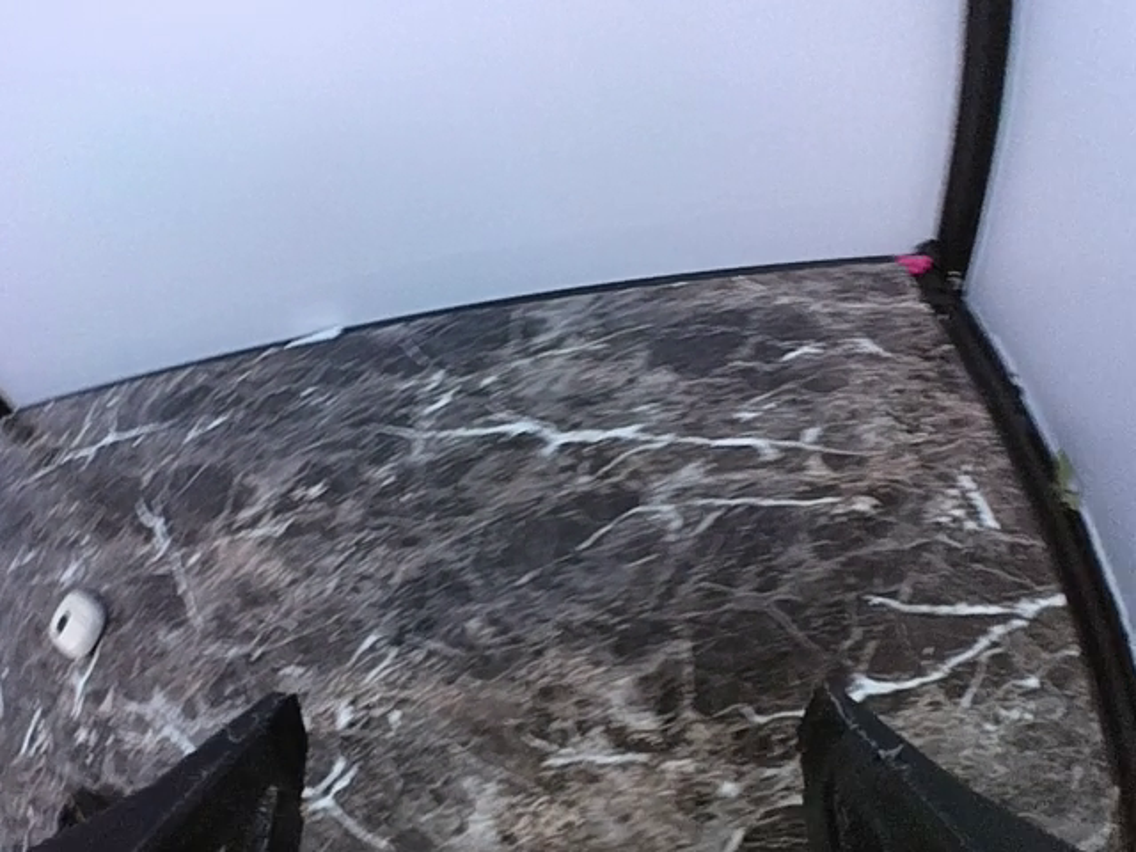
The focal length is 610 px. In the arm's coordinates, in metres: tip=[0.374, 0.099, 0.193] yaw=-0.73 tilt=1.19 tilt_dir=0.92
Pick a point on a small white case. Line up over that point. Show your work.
Small white case: at (75, 622)
Going straight down, the gripper lands at: (636, 823)
Gap right in the image ~ -0.389 m
Gap up in the image ~ 0.095 m
Image right, in the arm's axes = (cos(yaw), sin(yaw)) = (cos(-0.73), sin(-0.73)) = (0.745, -0.667)
Image up, in the arm's axes = (-sin(yaw), cos(yaw)) = (0.667, 0.745)
Move = gap right * image right + gap up * image up = -0.389 * (0.745, -0.667) + 0.095 * (0.667, 0.745) = (-0.226, 0.330) m
New position = tip + move = (0.374, 0.099) + (-0.226, 0.330) = (0.148, 0.429) m
Distance to move = sqrt((-0.226)**2 + 0.330**2) = 0.400 m
Already lined up (within 0.02 m)? 0.400 >= 0.02, so no
